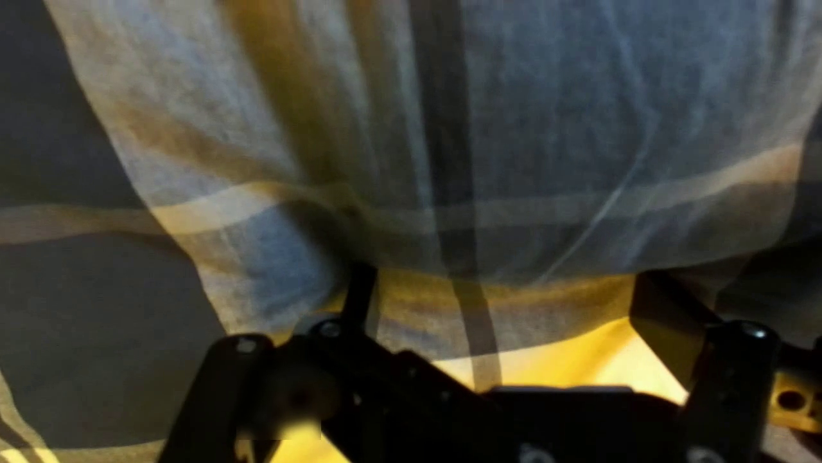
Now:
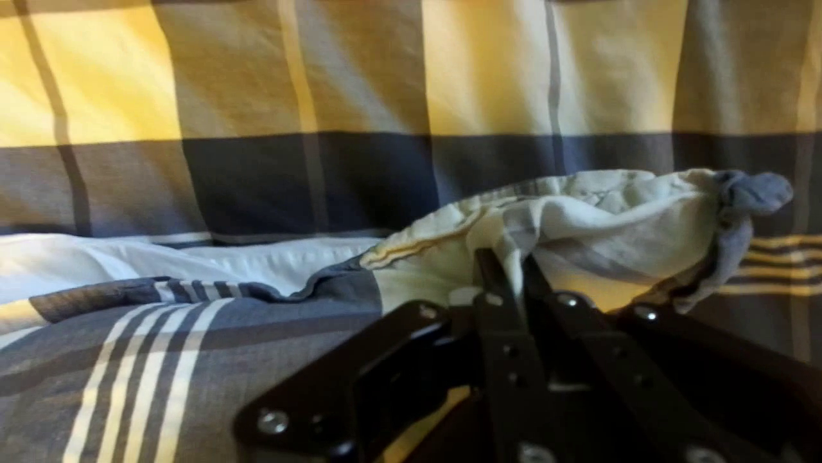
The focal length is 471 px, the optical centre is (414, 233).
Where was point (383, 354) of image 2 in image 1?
on the gripper
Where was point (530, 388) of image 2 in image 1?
on the gripper
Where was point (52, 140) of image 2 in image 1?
out of view
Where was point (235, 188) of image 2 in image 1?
out of view
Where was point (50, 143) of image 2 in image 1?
out of view
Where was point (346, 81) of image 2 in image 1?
out of view
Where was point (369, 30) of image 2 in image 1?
out of view
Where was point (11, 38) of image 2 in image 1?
out of view
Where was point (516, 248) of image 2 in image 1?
moved
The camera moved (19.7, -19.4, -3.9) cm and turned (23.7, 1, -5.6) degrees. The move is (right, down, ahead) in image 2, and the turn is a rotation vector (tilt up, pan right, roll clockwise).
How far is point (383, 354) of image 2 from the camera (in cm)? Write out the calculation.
In image 1: it moves with the camera, so can't triangulate
Estimated depth ≈ 10.3 cm
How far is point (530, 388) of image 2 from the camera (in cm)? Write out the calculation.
In image 1: it moves with the camera, so can't triangulate
Estimated depth ≈ 8.7 cm
